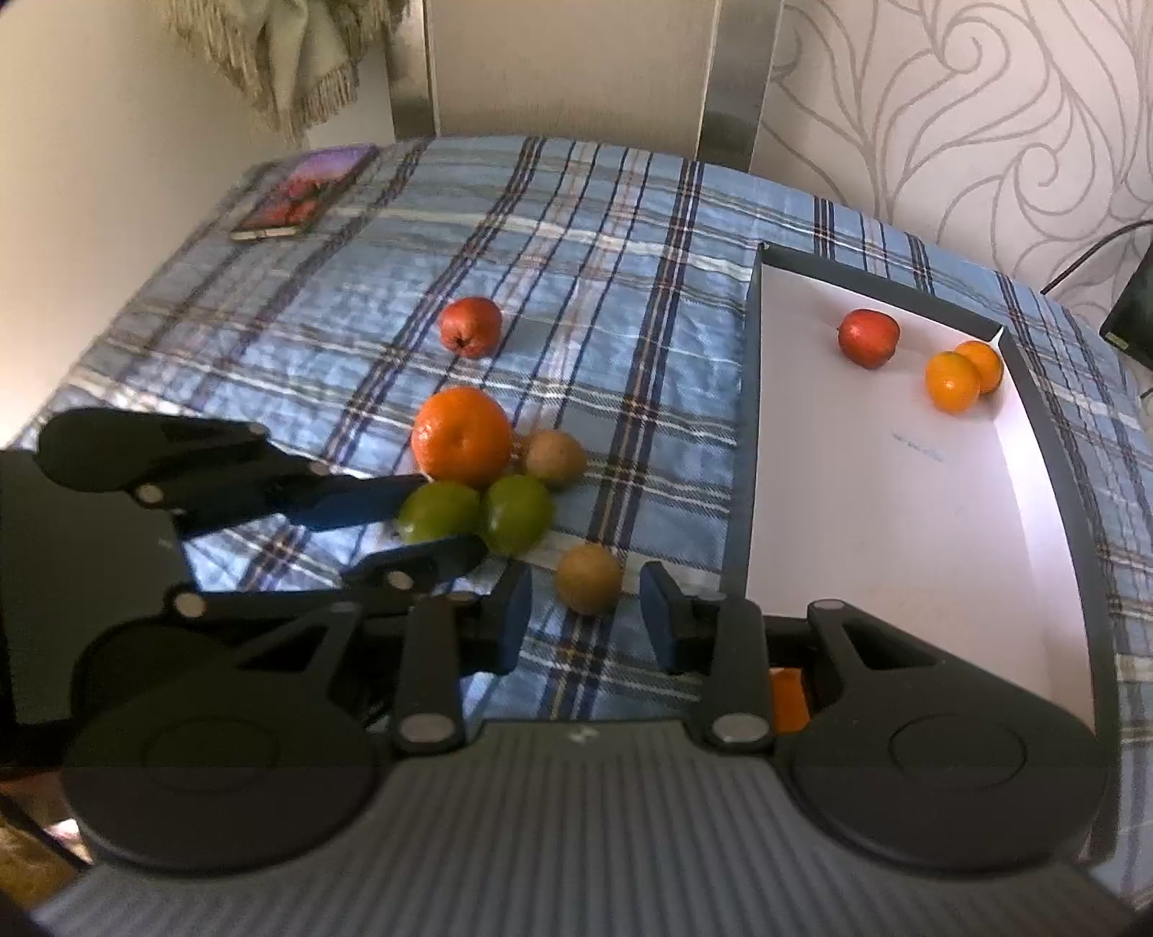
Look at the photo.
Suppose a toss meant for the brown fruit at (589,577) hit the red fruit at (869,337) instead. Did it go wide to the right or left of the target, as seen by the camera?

right

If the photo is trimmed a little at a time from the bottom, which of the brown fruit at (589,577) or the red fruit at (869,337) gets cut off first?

the brown fruit

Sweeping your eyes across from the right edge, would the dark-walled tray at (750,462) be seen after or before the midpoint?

before

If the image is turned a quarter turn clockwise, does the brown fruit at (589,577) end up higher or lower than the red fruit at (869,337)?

higher

